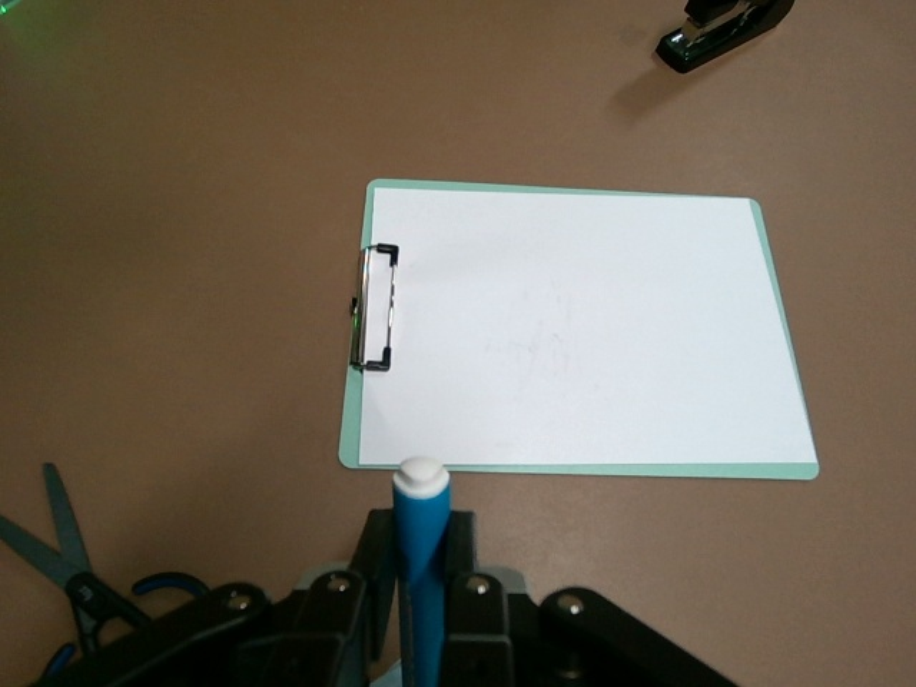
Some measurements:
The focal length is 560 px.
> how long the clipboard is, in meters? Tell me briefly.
A ruler laid along the clipboard would read about 0.309m.
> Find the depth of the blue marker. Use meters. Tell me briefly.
The blue marker lies at roughly 0.142m from the camera.
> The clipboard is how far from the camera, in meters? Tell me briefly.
From the lens, the clipboard is about 0.385m away.
